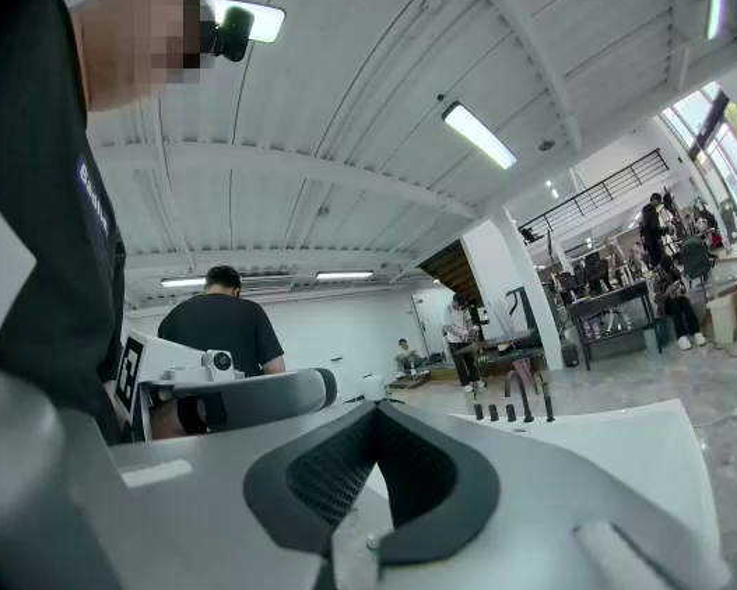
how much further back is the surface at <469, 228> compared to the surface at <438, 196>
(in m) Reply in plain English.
Compared with the surface at <438, 196>, the surface at <469, 228> is farther from the lens by 0.74 m.
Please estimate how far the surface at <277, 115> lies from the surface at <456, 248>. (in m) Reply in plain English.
The surface at <456, 248> lies at a distance from the surface at <277, 115> of about 3.93 m.
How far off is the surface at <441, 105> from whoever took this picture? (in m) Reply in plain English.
Relative to the camera, the surface at <441, 105> sits at a depth of 1.41 m.
